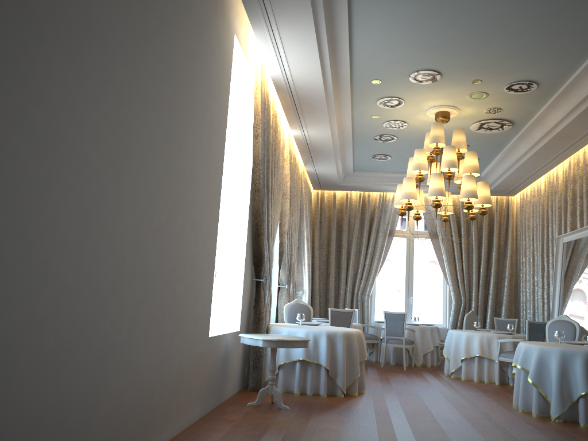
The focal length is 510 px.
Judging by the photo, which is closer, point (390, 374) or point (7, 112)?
point (7, 112)

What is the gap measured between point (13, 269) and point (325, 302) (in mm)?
11033

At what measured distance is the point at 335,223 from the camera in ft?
42.5

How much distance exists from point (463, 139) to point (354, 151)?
9.79 feet

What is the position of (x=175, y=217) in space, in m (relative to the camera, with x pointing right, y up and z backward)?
(-0.94, 0.02, -4.07)

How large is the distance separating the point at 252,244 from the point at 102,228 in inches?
161

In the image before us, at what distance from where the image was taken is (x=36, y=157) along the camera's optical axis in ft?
7.56

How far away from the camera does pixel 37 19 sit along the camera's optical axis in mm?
2273

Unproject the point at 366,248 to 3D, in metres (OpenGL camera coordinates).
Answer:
(1.80, -0.71, -12.74)

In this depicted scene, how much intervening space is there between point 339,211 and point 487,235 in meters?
3.70

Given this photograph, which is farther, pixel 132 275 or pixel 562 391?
pixel 562 391

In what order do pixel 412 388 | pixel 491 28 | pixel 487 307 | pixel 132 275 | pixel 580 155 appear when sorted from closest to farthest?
pixel 132 275, pixel 491 28, pixel 412 388, pixel 580 155, pixel 487 307

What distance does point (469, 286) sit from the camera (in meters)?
12.4

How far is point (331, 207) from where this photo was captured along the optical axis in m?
13.1

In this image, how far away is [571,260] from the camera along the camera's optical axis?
8654 millimetres

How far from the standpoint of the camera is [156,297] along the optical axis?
374 cm

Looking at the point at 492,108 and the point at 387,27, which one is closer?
the point at 387,27

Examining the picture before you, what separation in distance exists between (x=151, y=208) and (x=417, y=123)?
622 cm

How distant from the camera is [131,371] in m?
3.38

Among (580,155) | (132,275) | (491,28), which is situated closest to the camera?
(132,275)

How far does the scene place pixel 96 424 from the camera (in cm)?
294

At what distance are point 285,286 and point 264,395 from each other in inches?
145

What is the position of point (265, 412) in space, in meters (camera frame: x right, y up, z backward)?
(-0.30, -2.02, -5.37)
